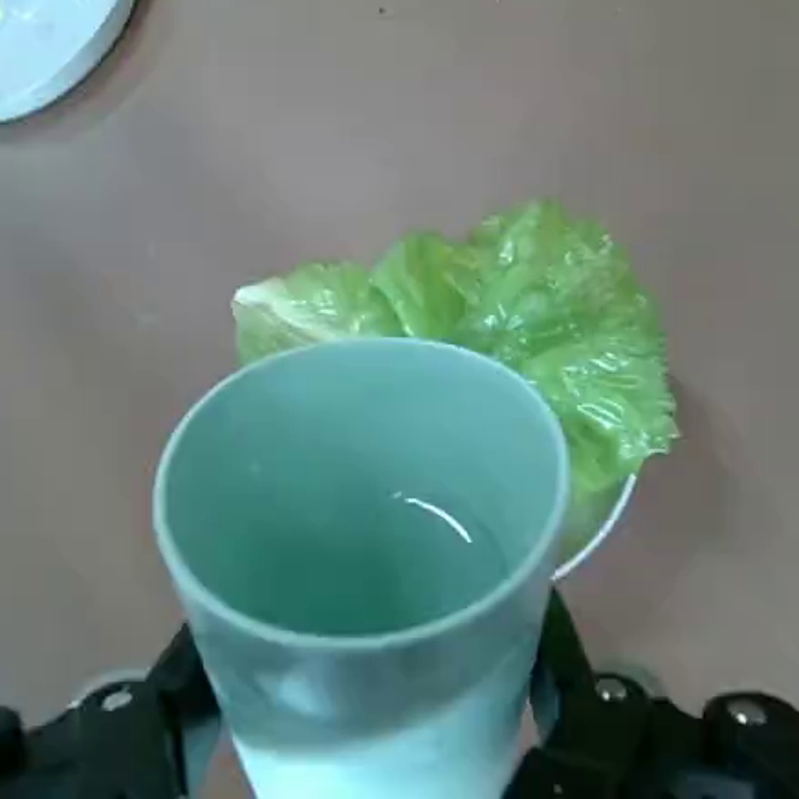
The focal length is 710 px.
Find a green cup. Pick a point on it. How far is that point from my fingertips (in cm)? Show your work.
Where the fingertips would meet: at (386, 611), depth ≈ 15.6 cm
Green cup: at (360, 545), depth ≈ 16.3 cm
Ahead = object depth - fingertip depth = 16.3 - 15.6 = 0.7 cm
Right of the fingertips ≈ -0.6 cm
Down from the fingertips ≈ -1.3 cm
Straight-line distance = sqrt(ahead^2 + right^2 + down^2) = sqrt(0.7^2 + (-0.6)^2 + (-1.3)^2) = 1.6 cm
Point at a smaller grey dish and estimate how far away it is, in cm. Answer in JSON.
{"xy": [605, 514], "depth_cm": 22.0}
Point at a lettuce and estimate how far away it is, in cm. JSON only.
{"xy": [534, 312], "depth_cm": 24.4}
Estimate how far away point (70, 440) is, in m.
0.367
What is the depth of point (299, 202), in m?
0.374
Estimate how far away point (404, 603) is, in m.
0.166
